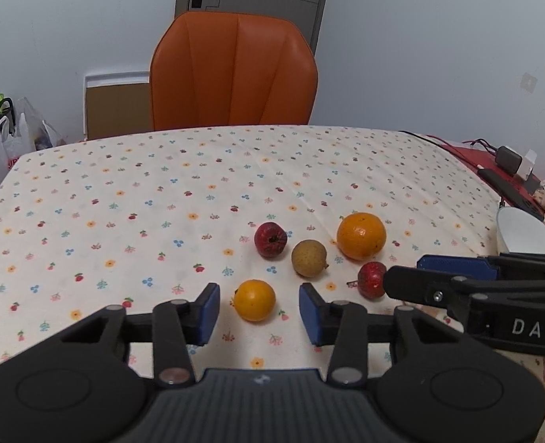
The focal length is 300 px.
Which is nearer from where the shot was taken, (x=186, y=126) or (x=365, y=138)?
(x=365, y=138)

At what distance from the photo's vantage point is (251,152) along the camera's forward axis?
345mm

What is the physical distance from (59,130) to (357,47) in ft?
5.828

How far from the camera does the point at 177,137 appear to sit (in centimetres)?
35.1

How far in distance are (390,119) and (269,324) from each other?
51.50 inches

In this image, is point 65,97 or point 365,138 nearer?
point 365,138

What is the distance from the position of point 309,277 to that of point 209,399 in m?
0.162

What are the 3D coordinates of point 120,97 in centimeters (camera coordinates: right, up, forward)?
(-81.2, 67.0, 132.8)

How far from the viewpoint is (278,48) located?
772 millimetres

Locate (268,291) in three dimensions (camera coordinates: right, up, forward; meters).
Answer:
(-0.002, -0.042, 0.175)

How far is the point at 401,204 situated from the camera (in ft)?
1.029

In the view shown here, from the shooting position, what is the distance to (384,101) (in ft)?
4.088

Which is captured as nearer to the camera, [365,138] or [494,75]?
[365,138]

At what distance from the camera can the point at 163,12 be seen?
122.5 centimetres

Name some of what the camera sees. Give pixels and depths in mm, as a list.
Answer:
- brown fruit [309, 258]: 204 mm
- dark red fruit [271, 239]: 215 mm
- orange chair [234, 74]: 812 mm
- small orange fruit [254, 300]: 170 mm

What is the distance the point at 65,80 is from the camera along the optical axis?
3.974 ft

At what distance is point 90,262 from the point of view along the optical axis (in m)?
0.186

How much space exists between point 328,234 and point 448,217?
0.576 ft
